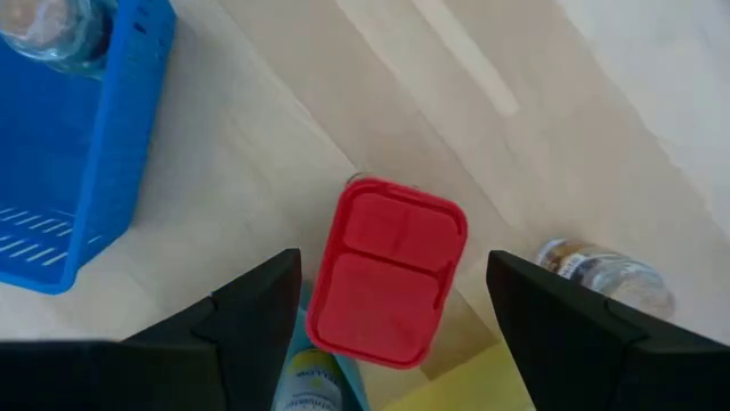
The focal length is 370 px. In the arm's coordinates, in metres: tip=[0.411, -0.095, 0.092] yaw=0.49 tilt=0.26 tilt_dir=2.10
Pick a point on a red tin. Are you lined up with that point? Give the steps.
Red tin: at (386, 274)
Going straight down, the gripper lands at: (394, 251)
Error right in the picture ≈ -0.003 m
Error up in the picture ≈ -0.008 m
Picture right, in the arm's axes = (cos(yaw), sin(yaw)) = (cos(0.49), sin(0.49)) = (0.882, 0.471)
Picture up, in the arm's axes = (-sin(yaw), cos(yaw)) = (-0.471, 0.882)
Move = error right * picture right + error up * picture up = -0.003 * (0.882, 0.471) + (-0.008) * (-0.471, 0.882) = (0.001, -0.008) m
Goal = tip + move = (0.411, -0.095) + (0.001, -0.008) = (0.412, -0.103) m
Distance to move = sqrt(0.001^2 + (-0.008)^2) = 0.008 m
Lined up (within 0.02 m)? 0.008 < 0.02, so yes
